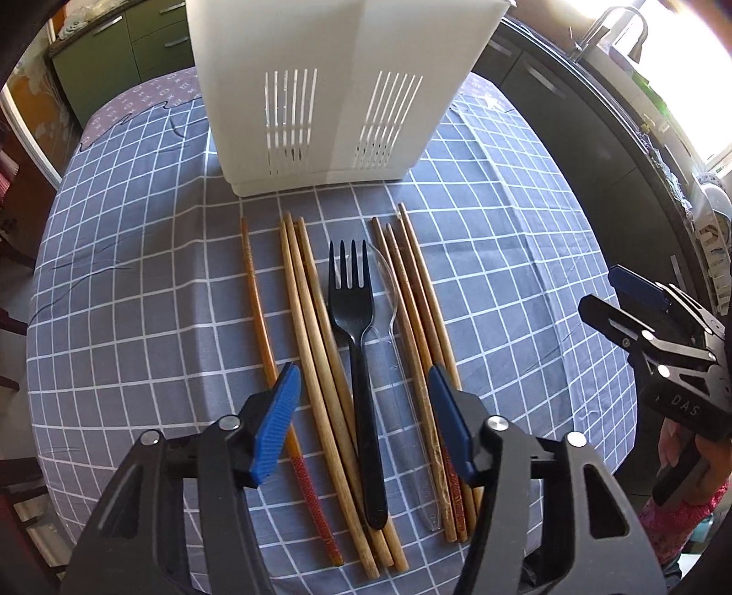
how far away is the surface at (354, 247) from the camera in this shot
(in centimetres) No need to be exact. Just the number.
21

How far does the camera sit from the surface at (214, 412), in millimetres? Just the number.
155

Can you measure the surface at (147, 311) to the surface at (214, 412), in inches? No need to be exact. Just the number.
4

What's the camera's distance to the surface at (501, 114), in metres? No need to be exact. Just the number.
0.35

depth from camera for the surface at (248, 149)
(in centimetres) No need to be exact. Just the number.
16

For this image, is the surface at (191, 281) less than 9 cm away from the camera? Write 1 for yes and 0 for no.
0

